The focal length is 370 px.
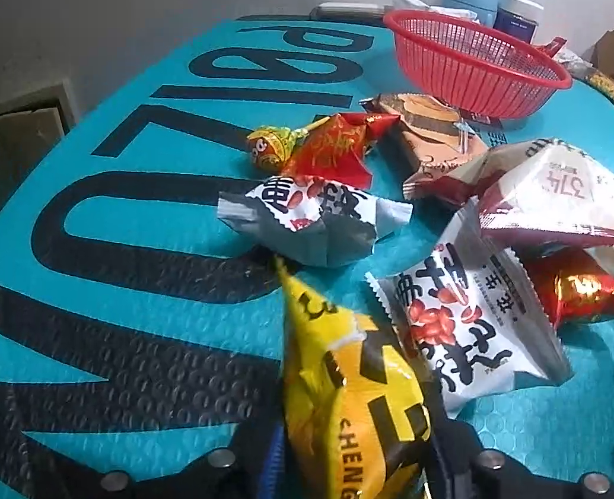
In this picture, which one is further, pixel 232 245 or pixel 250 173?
pixel 250 173

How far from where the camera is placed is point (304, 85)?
29.0 cm

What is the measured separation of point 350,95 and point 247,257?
183 mm

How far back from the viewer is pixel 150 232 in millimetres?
176

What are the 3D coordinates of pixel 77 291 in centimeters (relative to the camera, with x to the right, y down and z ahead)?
(-11.2, 1.6, 15.1)

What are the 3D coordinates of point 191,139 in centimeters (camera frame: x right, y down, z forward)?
(-8.0, -7.6, 23.3)

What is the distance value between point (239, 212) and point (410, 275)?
0.237 feet

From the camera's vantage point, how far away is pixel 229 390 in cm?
12.4

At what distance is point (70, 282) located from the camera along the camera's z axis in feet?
0.51

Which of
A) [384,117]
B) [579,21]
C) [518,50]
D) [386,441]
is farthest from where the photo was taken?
[579,21]

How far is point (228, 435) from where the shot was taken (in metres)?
0.11

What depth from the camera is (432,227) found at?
0.585 ft

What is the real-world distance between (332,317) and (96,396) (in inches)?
4.01

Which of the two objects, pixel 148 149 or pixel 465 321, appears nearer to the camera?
pixel 465 321

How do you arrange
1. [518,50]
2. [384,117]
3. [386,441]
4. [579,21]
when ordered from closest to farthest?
1. [386,441]
2. [384,117]
3. [518,50]
4. [579,21]

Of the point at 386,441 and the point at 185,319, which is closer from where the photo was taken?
the point at 386,441

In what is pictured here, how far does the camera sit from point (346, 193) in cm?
14.3

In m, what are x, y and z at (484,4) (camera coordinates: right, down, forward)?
(0.236, -0.367, 0.393)

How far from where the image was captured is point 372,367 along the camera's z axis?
0.287 feet

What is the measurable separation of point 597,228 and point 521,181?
3.6 cm

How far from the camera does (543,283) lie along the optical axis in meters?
0.12

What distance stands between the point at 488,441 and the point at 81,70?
0.91 meters

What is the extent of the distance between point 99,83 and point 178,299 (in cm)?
76.1
